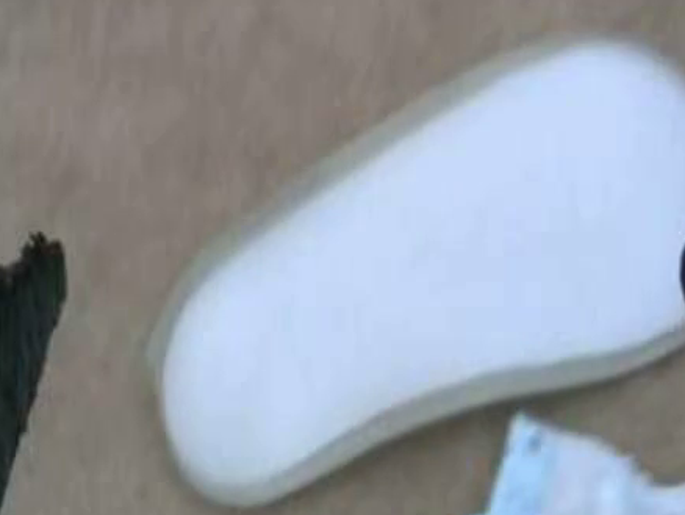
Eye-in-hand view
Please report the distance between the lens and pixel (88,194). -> ~40.4 centimeters
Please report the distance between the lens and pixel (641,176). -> ~32.6 centimeters
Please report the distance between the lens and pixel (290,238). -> ~31.8 centimeters
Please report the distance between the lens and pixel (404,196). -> ~31.4 centimeters
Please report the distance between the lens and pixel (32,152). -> ~42.1 centimeters
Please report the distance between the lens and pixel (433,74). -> ~42.8 centimeters
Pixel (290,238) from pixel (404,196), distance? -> ~4.9 centimeters
